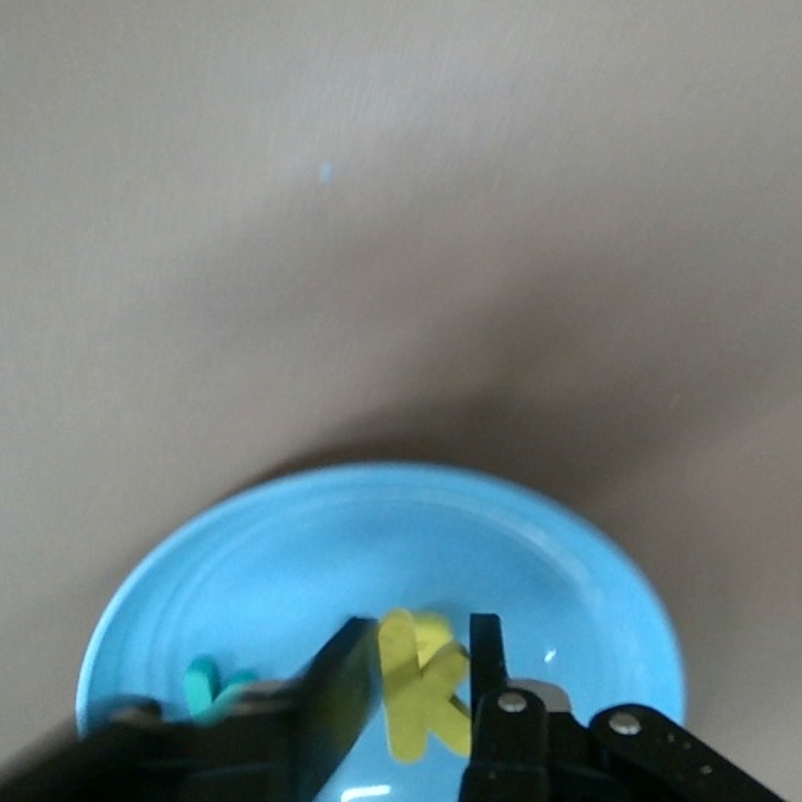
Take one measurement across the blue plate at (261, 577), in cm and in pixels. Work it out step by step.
Physical size ≈ 16.8 cm
Edge pixels: (112, 599), (653, 590)
Size in pixels = √((653 − 112)² + (599 − 590)²) = 541 px
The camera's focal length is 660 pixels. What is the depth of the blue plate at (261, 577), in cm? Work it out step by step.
Depth = focal length × physical size ÷ size in pixels = 660 × 16.8 ÷ 541 = 20.5 cm
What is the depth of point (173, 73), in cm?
18.0
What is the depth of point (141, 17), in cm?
17.5
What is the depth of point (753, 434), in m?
0.223
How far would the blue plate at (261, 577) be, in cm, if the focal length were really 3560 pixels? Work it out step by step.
Depth = focal length × physical size ÷ size in pixels = 3560 × 16.8 ÷ 541 = 110.6 cm
